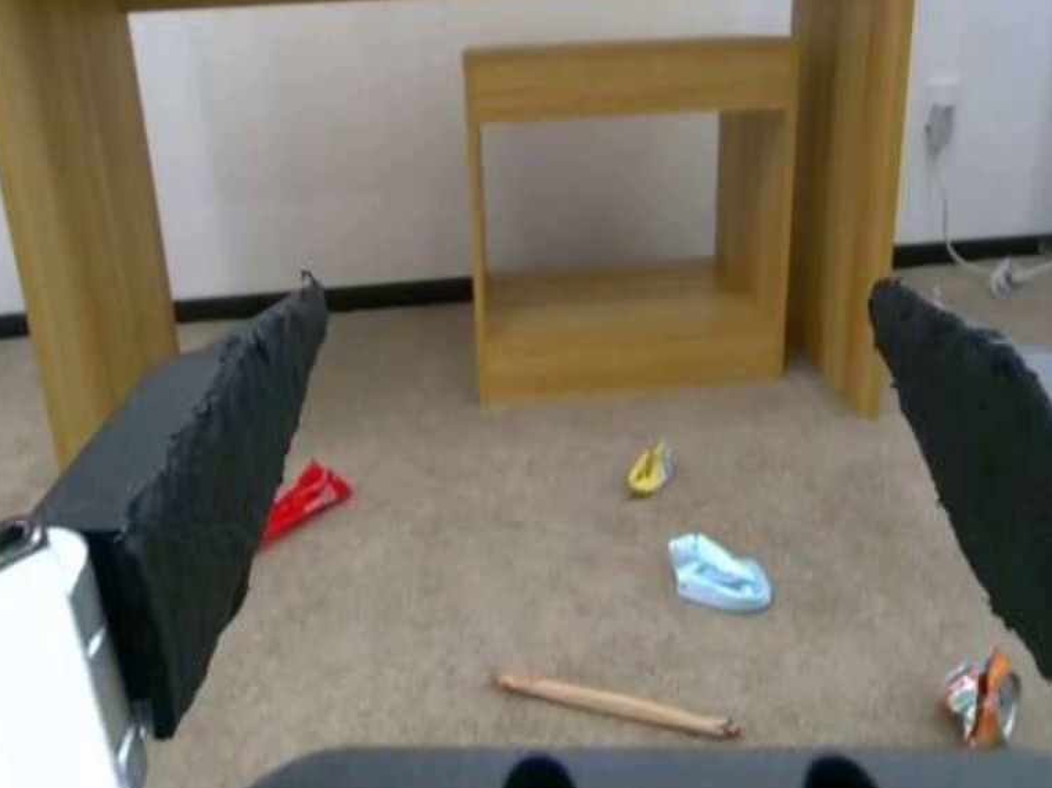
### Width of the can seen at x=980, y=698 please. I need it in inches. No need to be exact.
I'd estimate 3 inches.

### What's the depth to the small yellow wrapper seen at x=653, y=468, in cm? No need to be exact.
It's about 100 centimeters away.

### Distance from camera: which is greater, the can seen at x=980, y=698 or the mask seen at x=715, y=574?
I think the mask.

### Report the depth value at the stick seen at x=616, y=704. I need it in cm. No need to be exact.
68 centimeters or so.

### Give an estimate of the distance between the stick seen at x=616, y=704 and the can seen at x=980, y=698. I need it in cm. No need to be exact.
Close to 35 centimeters.

